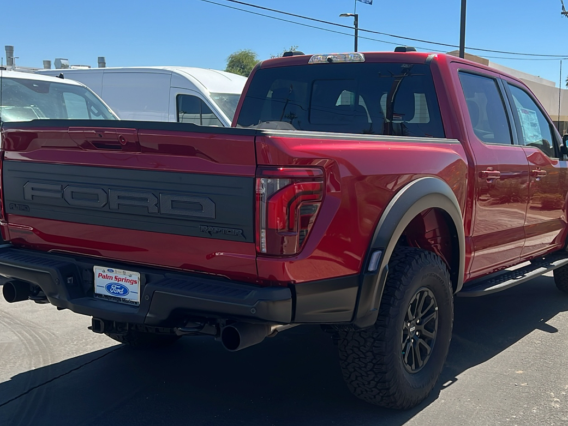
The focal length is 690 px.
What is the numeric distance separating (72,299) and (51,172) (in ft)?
2.32

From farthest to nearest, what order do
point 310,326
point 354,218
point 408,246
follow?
point 310,326
point 408,246
point 354,218

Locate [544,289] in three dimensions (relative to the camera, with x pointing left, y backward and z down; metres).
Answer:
(-2.80, -7.28, 0.82)

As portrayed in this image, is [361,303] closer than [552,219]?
Yes

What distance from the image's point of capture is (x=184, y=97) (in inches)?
455

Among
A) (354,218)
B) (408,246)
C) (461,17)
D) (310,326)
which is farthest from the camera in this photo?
(461,17)

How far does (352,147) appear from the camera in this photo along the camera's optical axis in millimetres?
3457

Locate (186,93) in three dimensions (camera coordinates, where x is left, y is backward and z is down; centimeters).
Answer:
(158, -1150, -195)

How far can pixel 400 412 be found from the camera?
3.94 meters

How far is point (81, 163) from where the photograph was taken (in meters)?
3.68

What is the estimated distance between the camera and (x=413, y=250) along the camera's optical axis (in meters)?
3.92

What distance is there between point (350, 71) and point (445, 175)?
1.27 meters

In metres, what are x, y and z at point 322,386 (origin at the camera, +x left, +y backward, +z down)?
(-0.24, -4.31, 1.08)

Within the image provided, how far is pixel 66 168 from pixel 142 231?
616 millimetres

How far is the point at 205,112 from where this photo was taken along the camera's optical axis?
1132cm

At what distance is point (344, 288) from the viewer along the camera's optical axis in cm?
337

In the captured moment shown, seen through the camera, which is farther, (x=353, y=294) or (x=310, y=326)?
(x=310, y=326)

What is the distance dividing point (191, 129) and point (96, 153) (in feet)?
2.06

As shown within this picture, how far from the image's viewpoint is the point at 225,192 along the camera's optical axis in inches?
125

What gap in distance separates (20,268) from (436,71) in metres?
2.88

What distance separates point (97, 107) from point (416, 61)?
5110mm

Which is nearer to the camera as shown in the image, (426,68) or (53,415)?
(53,415)

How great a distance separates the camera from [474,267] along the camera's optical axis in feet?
15.7
